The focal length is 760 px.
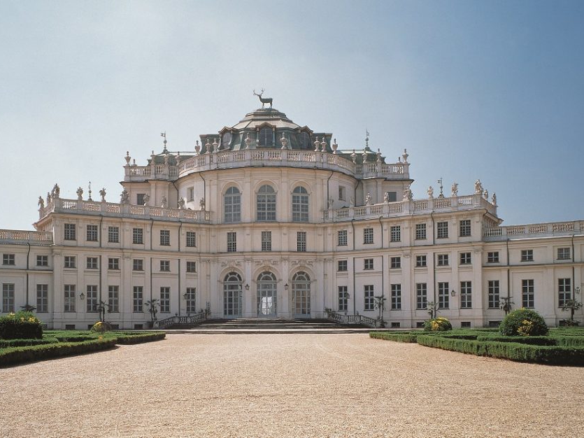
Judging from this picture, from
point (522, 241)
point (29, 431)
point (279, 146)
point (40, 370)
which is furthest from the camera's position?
point (279, 146)

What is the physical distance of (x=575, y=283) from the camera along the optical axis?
172 feet

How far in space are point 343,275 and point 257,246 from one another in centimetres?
740

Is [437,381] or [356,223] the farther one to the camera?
[356,223]

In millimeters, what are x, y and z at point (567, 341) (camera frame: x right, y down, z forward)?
(10630, 4737, 29618)

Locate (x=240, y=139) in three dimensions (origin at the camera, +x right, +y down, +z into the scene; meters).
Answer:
(-4.39, -6.82, 65.22)

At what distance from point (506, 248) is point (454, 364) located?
101 ft

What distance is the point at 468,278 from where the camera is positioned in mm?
55922

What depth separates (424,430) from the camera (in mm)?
15019

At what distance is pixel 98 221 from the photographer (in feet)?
188

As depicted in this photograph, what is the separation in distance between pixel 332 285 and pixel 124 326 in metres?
16.8

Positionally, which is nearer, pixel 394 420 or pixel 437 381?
pixel 394 420

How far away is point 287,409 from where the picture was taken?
1716 centimetres

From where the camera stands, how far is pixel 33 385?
20819 mm

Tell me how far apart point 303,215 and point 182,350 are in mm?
31186

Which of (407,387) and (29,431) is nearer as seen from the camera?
(29,431)

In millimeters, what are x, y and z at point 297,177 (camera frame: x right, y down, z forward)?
(456, -3429, 62627)

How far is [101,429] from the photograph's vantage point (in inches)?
591

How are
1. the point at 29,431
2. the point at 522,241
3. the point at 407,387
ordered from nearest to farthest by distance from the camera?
the point at 29,431, the point at 407,387, the point at 522,241

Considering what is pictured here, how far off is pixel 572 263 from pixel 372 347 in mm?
23738

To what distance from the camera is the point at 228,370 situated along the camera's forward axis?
24.6 m

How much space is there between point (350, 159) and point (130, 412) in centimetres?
5621

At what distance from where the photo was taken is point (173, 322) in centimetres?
5775
